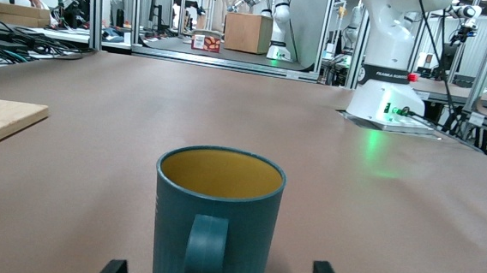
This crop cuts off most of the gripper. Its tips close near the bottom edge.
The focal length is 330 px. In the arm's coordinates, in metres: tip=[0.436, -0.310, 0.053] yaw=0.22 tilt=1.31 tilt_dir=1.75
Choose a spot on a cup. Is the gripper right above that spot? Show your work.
Cup: pixel (226, 223)
Spot straight below the gripper: (221, 267)
Offset right in the image: about 0.000 m
Offset up in the image: about 0.012 m
Image right, in the arm's axes = (cos(yaw), sin(yaw)) = (cos(0.22), sin(0.22)) = (0.976, 0.218)
Image up, in the arm's axes = (-sin(yaw), cos(yaw)) = (-0.218, 0.976)
Move = offset right * image right + offset up * image up = 0.000 * (0.976, 0.218) + 0.012 * (-0.218, 0.976) = (-0.003, 0.012) m
Target = tip + move = (0.436, -0.310) + (-0.003, 0.012) = (0.433, -0.298) m
Distance to move = sqrt((-0.003)^2 + 0.012^2) = 0.012 m
Lined up (within 0.02 m)? 0.012 < 0.02, so yes
